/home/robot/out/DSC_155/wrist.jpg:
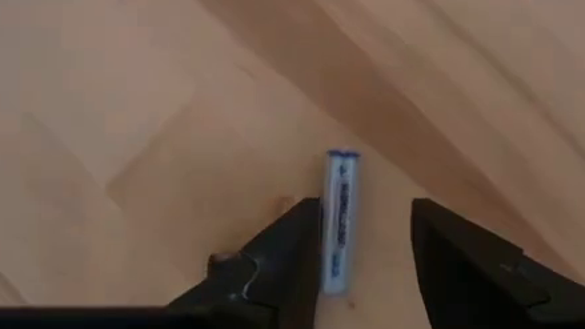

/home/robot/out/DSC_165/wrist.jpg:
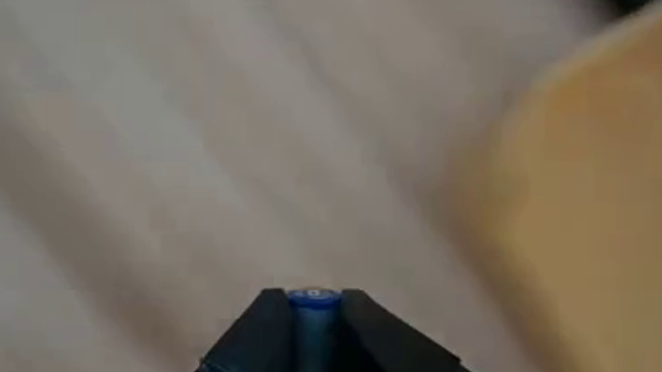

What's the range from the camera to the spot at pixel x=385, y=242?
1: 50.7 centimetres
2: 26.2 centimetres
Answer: 2
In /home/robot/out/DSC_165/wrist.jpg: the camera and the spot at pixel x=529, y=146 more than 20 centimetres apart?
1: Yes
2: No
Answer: 1
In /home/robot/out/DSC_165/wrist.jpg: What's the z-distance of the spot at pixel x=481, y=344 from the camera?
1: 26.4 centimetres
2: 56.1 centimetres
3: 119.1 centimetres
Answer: 1
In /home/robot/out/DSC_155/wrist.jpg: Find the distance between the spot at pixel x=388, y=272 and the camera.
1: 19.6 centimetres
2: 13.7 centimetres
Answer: 2
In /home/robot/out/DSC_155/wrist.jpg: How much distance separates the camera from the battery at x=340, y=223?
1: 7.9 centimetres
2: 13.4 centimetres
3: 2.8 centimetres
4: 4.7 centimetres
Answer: 2
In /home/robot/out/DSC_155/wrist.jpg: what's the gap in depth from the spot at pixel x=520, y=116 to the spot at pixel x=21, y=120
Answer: 2.1 centimetres
